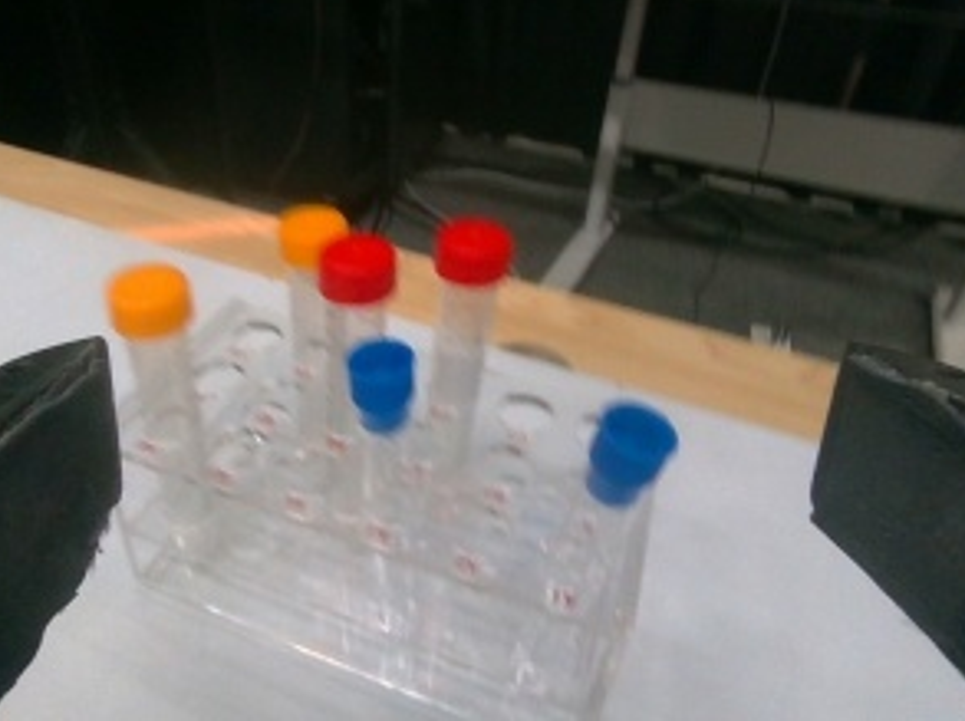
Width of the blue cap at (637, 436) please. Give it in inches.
0.5in
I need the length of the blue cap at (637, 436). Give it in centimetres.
2.3cm
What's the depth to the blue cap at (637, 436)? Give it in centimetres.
14.9cm
